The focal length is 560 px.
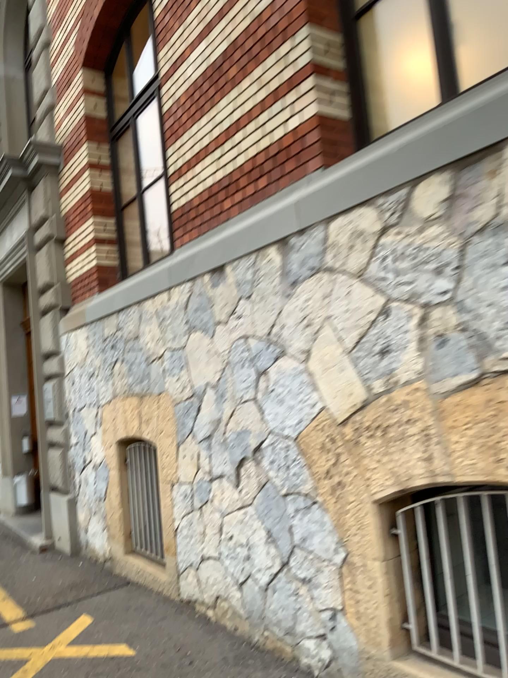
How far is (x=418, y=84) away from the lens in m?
2.82

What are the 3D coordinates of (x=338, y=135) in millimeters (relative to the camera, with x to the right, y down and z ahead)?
(445, -1019, 2914)

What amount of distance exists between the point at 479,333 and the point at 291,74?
186 centimetres

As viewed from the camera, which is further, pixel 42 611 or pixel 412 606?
pixel 42 611

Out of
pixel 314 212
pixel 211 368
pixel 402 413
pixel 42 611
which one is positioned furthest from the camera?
pixel 42 611

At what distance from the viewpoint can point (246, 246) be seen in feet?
10.9

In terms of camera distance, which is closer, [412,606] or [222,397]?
[412,606]

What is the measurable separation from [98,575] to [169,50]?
441 cm

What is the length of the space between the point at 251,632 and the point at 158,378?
1946 millimetres

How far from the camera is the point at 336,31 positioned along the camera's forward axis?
115 inches

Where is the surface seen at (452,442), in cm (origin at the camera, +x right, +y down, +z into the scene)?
(76, 42, 215)

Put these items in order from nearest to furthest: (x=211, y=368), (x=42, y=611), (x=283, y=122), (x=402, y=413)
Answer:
(x=402, y=413) < (x=283, y=122) < (x=211, y=368) < (x=42, y=611)

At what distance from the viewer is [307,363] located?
112 inches

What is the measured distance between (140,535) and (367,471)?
302cm

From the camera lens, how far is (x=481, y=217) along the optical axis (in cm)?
204

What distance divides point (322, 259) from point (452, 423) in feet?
3.33

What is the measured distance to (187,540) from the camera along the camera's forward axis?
4.06 m

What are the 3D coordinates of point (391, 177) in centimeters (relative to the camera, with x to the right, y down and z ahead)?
(59, -65, 237)

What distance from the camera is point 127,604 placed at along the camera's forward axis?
413 cm

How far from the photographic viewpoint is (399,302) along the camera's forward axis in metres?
2.36

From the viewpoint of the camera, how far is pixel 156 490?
4.66 metres

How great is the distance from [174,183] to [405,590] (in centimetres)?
321

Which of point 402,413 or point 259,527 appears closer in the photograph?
point 402,413
